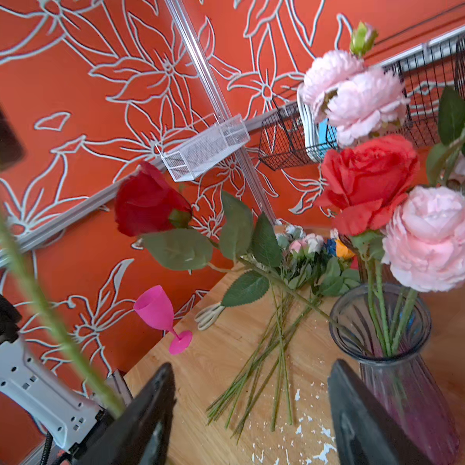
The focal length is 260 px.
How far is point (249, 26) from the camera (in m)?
0.708
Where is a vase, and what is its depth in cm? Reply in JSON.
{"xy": [398, 378], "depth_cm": 27.0}
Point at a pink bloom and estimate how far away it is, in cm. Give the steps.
Location: (369, 102)
Opposite edges: (353, 76), (377, 128)
Size in pixels = √((377 − 353)² + (128 − 76)²) = 57 px
Real size ≈ 5.3 cm
Distance = focal length × real size / size in pixels = 260 × 5.3 / 57 = 24.2 cm
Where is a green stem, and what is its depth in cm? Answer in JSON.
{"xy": [405, 315], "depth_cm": 26.7}
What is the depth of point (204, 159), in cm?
76.2
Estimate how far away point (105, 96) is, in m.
0.735
